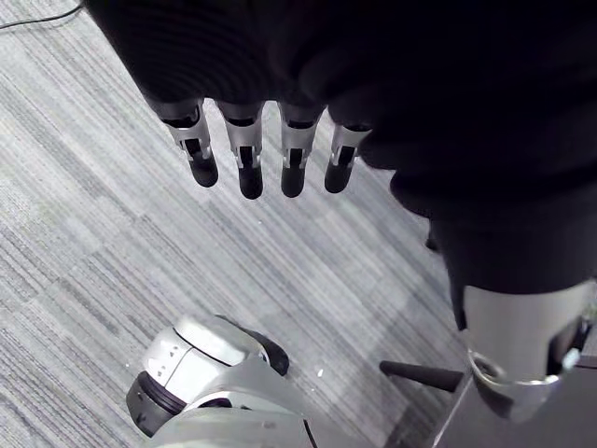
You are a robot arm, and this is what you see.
<question>Say the depth of the surface at column 341, row 419.</question>
<answer>~585 millimetres.</answer>
<question>In this image, is the surface at column 213, row 262 over 200 millimetres away from the camera? Reply YES or NO.</question>
<answer>YES.</answer>
<question>distance from camera to the surface at column 125, row 384?</question>
<answer>~488 millimetres.</answer>
<question>please estimate depth for the surface at column 68, row 260</question>
<answer>~494 millimetres.</answer>
